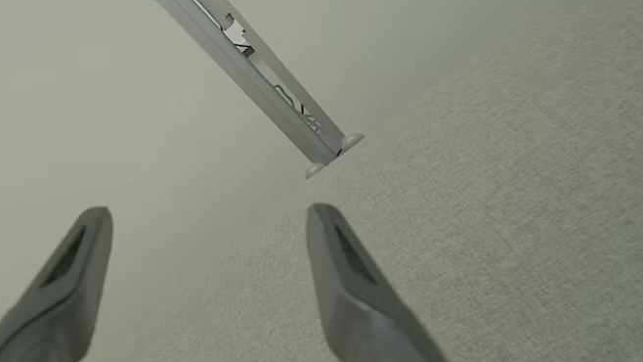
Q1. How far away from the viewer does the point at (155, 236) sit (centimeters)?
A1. Its depth is about 80.4 centimeters.

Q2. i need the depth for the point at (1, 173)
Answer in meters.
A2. It's 0.709 meters away.

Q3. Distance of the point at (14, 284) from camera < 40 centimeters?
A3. no

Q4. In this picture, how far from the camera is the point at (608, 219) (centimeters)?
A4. 25.3 centimeters, roughly.

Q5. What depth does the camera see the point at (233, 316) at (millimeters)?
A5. About 369 millimeters from the camera.

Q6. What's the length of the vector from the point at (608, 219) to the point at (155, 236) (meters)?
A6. 0.694 meters or so.

